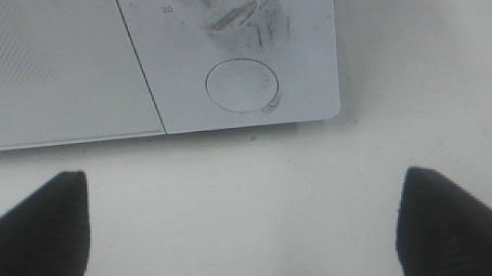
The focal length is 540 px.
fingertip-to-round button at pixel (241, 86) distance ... 0.15 meters
